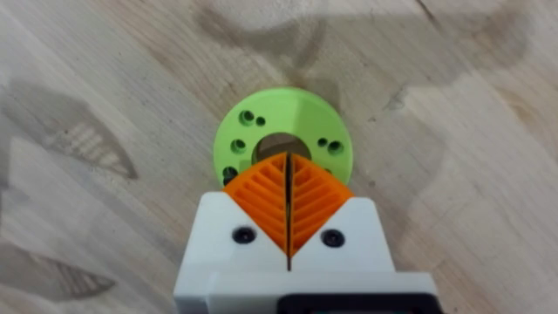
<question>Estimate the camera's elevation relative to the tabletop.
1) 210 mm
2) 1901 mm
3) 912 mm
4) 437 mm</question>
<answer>1</answer>
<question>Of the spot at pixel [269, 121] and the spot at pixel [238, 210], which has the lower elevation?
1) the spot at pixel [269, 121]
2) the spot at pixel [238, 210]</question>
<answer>1</answer>
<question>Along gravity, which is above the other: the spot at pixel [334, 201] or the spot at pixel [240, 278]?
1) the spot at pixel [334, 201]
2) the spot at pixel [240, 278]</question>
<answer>2</answer>
